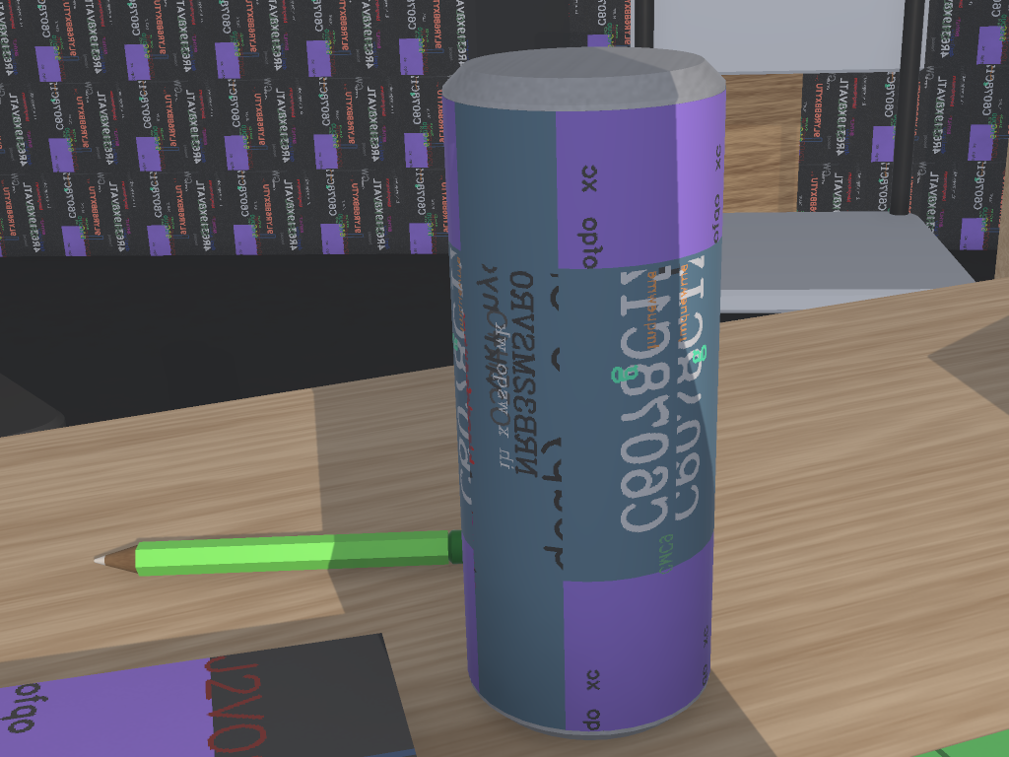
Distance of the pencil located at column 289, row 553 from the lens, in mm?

344 millimetres

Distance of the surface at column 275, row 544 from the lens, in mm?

344 millimetres

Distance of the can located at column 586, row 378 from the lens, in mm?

244 millimetres

